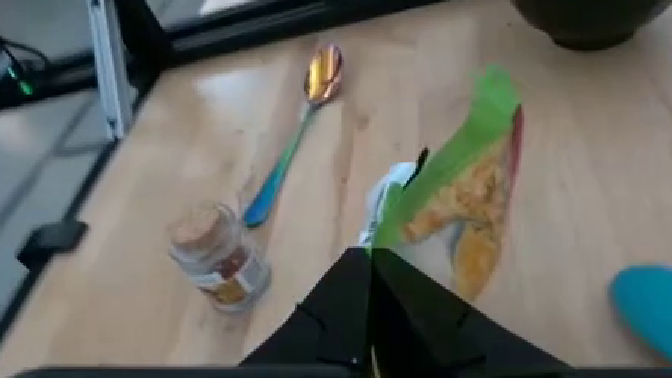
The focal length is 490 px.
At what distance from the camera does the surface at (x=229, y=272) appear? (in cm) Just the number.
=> 25.4
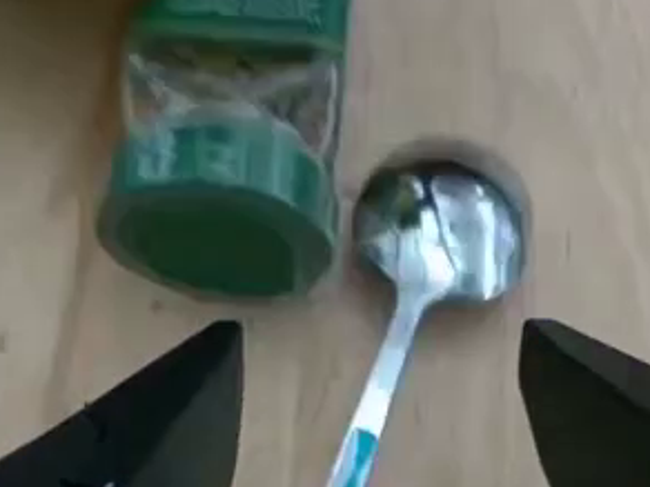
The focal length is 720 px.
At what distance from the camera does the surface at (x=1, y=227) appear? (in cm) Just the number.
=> 16.0
